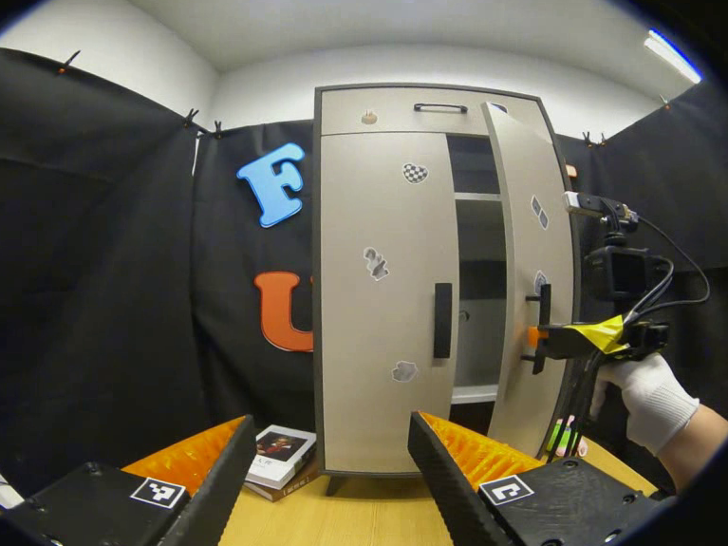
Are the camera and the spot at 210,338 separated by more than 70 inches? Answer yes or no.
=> No.
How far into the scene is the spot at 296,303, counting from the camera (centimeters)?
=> Depth: 102.2 centimeters.
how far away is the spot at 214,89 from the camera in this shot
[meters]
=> Roughly 1.511 meters from the viewpoint.
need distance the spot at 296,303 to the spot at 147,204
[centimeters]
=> roughly 63.2 centimeters
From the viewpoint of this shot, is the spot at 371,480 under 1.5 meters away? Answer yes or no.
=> Yes.
